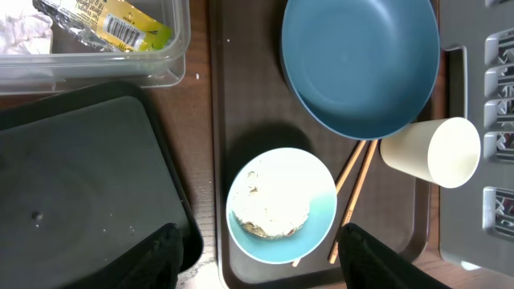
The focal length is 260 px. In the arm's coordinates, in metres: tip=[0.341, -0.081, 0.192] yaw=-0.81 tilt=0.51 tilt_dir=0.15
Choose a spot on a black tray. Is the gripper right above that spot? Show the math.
Black tray: pixel (113, 168)
Going straight down, the gripper lands at: (201, 168)
Offset right in the image ≈ -0.086 m
Offset up in the image ≈ 0.002 m
Image right, in the arm's axes = (cos(yaw), sin(yaw)) = (cos(-0.81), sin(-0.81)) = (0.689, -0.724)
Image up, in the arm's axes = (-sin(yaw), cos(yaw)) = (0.724, 0.689)
Move = offset right × image right + offset up × image up = -0.086 × (0.689, -0.724) + 0.002 × (0.724, 0.689) = (-0.058, 0.064) m
Target = tip + move = (0.341, -0.081) + (-0.058, 0.064) = (0.283, -0.017) m
Length of the move = √((-0.058)² + 0.064²) = 0.086 m
Lined up (within 0.02 m)? 0.086 ≥ 0.02, so no
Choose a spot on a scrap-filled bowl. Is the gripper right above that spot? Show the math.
Scrap-filled bowl: pixel (283, 189)
Going straight down, the gripper lands at: (201, 168)
Offset right in the image ≈ 0.089 m
Offset up in the image ≈ -0.024 m
Image right, in the arm's axes = (cos(yaw), sin(yaw)) = (cos(-0.81), sin(-0.81)) = (0.689, -0.724)
Image up, in the arm's axes = (-sin(yaw), cos(yaw)) = (0.724, 0.689)
Move = offset right × image right + offset up × image up = 0.089 × (0.689, -0.724) + (-0.024) × (0.724, 0.689) = (0.044, -0.081) m
Target = tip + move = (0.341, -0.081) + (0.044, -0.081) = (0.385, -0.162) m
Length of the move = √(0.044² + (-0.081)²) = 0.092 m
Lined up (within 0.02 m)? 0.092 ≥ 0.02, so no
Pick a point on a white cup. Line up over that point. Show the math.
White cup: pixel (432, 151)
Going straight down, the gripper lands at: (201, 168)
Offset right in the image ≈ 0.223 m
Offset up in the image ≈ 0.022 m
Image right, in the arm's axes = (cos(yaw), sin(yaw)) = (cos(-0.81), sin(-0.81)) = (0.689, -0.724)
Image up, in the arm's axes = (-sin(yaw), cos(yaw)) = (0.724, 0.689)
Move = offset right × image right + offset up × image up = 0.223 × (0.689, -0.724) + 0.022 × (0.724, 0.689) = (0.170, -0.146) m
Target = tip + move = (0.341, -0.081) + (0.170, -0.146) = (0.511, -0.227) m
Length of the move = √(0.170² + (-0.146)²) = 0.224 m
Lined up already (within 0.02 m)? 0.224 ≥ 0.02, so no
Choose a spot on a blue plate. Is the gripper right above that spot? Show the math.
Blue plate: pixel (361, 43)
Going straight down, the gripper lands at: (201, 168)
Offset right in the image ≈ 0.196 m
Offset up in the image ≈ 0.154 m
Image right, in the arm's axes = (cos(yaw), sin(yaw)) = (cos(-0.81), sin(-0.81)) = (0.689, -0.724)
Image up, in the arm's axes = (-sin(yaw), cos(yaw)) = (0.724, 0.689)
Move = offset right × image right + offset up × image up = 0.196 × (0.689, -0.724) + 0.154 × (0.724, 0.689) = (0.247, -0.036) m
Target = tip + move = (0.341, -0.081) + (0.247, -0.036) = (0.588, -0.117) m
Length of the move = √(0.247² + (-0.036)²) = 0.250 m
Lined up (within 0.02 m)? 0.250 ≥ 0.02, so no
